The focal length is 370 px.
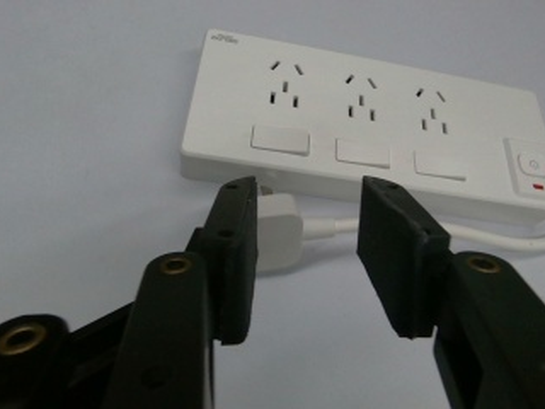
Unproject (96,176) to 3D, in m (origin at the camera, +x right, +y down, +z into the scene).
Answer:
(-0.092, -0.015, 0.195)

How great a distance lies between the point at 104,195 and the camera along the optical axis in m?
0.19

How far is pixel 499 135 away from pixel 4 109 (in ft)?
0.92

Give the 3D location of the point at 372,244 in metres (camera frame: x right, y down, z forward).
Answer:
(0.027, 0.011, 0.100)

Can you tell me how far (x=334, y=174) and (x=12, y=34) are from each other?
8.15 inches

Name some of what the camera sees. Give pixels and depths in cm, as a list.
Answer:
- white power strip (367, 128): 20.2 cm

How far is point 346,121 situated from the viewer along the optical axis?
0.20 metres

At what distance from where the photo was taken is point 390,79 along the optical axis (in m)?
0.22

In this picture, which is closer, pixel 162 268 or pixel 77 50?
pixel 162 268

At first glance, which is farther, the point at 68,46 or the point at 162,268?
the point at 68,46

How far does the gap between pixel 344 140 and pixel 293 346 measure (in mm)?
108

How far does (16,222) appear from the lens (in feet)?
0.59

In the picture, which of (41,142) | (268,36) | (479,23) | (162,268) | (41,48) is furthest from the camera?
(479,23)

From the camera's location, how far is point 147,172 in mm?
200

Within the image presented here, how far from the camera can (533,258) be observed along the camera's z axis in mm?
210

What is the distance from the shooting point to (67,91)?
21.3 cm

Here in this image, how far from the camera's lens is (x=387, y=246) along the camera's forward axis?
91mm

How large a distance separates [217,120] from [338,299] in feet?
0.36
